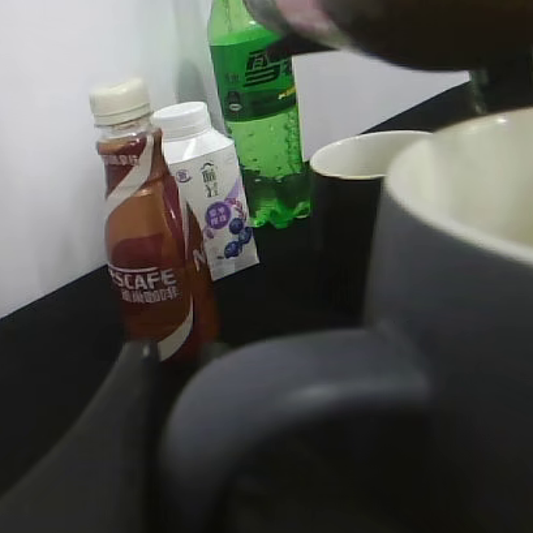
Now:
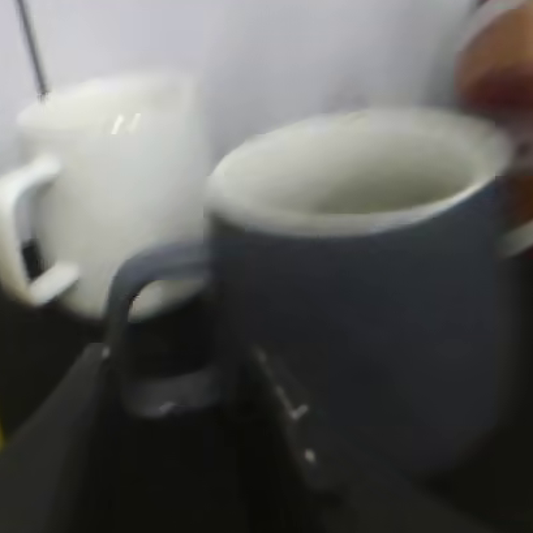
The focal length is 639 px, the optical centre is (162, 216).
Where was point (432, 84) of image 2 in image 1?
hidden
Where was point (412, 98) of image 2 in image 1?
hidden
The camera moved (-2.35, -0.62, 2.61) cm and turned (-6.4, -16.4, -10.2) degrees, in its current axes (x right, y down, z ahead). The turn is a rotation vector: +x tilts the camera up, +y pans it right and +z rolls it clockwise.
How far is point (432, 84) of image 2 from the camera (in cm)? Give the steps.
Match in image 1: hidden, so can't triangulate
Estimated depth ≈ 47.8 cm
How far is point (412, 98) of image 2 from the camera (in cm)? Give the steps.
Match in image 1: hidden, so can't triangulate
Estimated depth ≈ 47.7 cm
